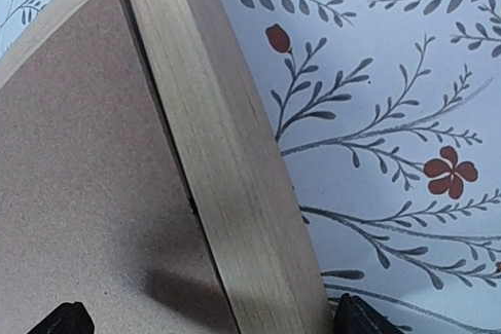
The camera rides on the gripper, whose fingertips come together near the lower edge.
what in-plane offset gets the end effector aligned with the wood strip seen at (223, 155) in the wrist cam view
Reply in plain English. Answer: For the TCP to aim directly at the wood strip seen at (223, 155), the required in-plane correction is 4 millimeters right and 44 millimeters up.
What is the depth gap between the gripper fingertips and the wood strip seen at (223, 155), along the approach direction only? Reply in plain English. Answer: In the gripper's forward direction, the gap from the tips to the wood strip seen at (223, 155) measures 22 millimeters.
